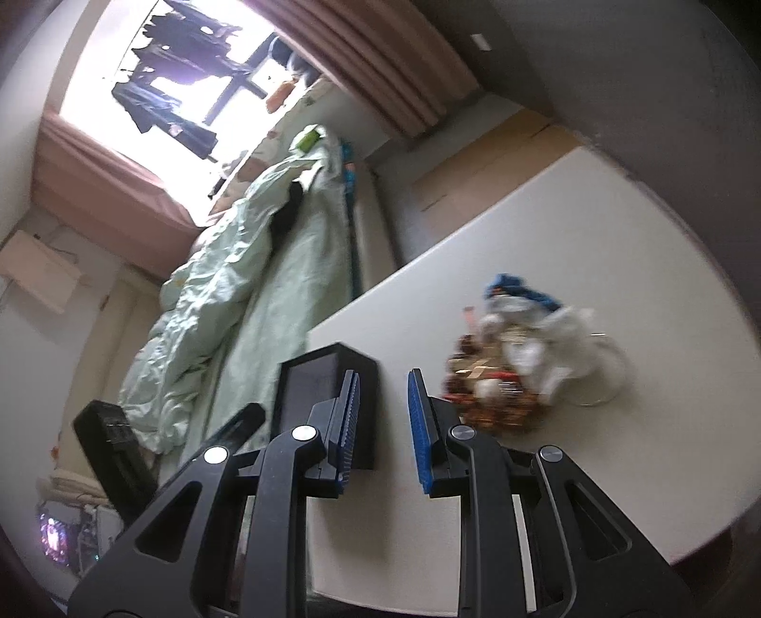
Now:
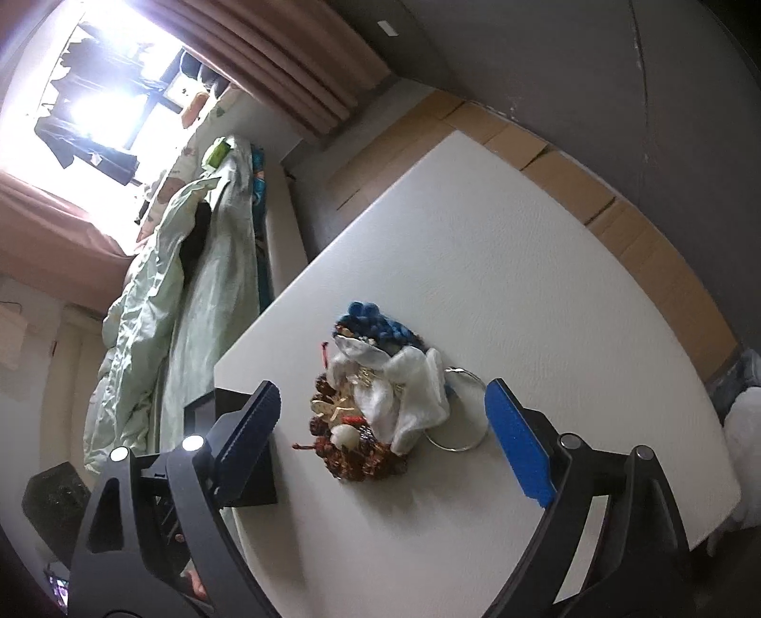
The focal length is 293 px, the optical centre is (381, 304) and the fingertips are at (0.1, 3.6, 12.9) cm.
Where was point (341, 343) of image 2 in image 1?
[502, 301]
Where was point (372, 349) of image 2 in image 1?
[533, 308]
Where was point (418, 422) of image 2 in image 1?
[568, 373]
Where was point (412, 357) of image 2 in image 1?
[570, 315]
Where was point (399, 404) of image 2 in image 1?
[550, 359]
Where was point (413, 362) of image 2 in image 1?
[570, 321]
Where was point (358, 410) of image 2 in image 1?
[508, 364]
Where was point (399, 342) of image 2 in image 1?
[549, 307]
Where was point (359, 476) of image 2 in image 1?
[496, 430]
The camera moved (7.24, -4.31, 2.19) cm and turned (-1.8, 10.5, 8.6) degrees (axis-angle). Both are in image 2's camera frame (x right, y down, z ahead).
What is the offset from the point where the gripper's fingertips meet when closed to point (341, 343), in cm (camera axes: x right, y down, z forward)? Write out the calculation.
Same point in image 1: (502, 301)
Lens distortion: small
Without the rotation = (502, 301) rotated by (1.8, -10.5, -8.6) degrees = (441, 279)
Shift in x = 441 - 341 = 100 px
Pixels from centre = 441 - 381 = 60 px
Depth = (focal length × move right - pixels from centre × move ahead) / shift = (293 × 7.24 - 60 × 2.19) / 100 = (2121.32 - 131.4) / 100 = 1989.92 / 100 = 19.9 cm
Right of the camera = (x - centre x) × depth / focal length = (341 - 381) × 19.9 / 293 = -2.7 cm
Down from the camera = (y - centre y) × depth / focal length = (343 - 304) × 19.9 / 293 = 2.6 cm
Offset = (right, down, depth) - fingertips = (-2.7, 2.6, 19.9) - (0.1, 3.6, 12.9) = (-2.8, -1.0, 7.0) cm
Between the fingers? no
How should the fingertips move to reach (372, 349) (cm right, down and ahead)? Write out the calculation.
Same point in image 1: (533, 308)
Lens distortion: too large to triangulate
Depth by eye ≈ 17.3 cm
Right of the camera = (x - centre x) × depth / focal length = (372 - 381) × 17.3 / 293 = -0.5 cm
Down from the camera = (y - centre y) × depth / focal length = (349 - 304) × 17.3 / 293 = 2.7 cm
Offset = (right, down, depth) - fingertips = (-0.5, 2.7, 17.3) - (0.1, 3.6, 12.9) = (-0.6, -0.9, 4.4) cm
Between the fingers? no
